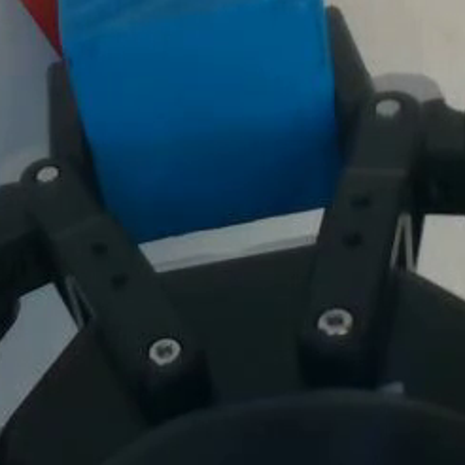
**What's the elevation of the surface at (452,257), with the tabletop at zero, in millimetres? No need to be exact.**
0 mm.

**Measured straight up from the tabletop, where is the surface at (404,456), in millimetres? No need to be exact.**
216 mm.

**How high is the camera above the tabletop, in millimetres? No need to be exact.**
296 mm.

